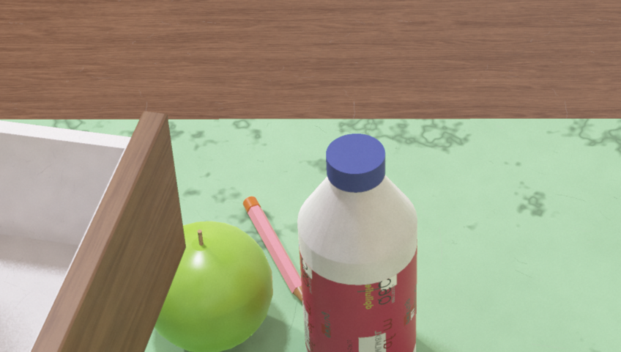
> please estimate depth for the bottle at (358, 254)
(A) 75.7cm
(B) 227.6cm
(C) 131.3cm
A
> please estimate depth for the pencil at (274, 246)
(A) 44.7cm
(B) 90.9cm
B
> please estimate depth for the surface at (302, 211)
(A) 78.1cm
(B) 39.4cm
A
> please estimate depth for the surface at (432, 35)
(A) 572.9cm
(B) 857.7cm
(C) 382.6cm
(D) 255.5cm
D
